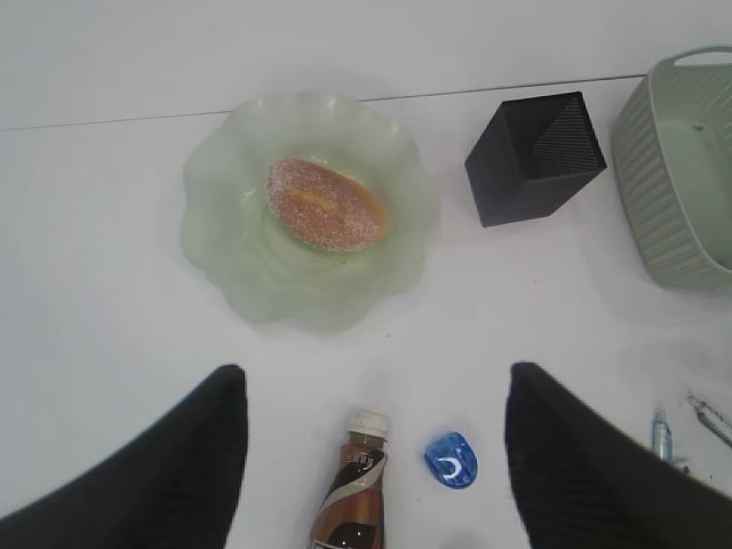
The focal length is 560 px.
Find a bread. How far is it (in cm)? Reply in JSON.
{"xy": [326, 211], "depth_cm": 46.6}
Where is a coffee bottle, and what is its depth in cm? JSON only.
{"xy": [349, 523], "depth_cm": 40.5}
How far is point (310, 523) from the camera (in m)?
0.45
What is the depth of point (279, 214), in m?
0.48
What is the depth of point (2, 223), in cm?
49.8
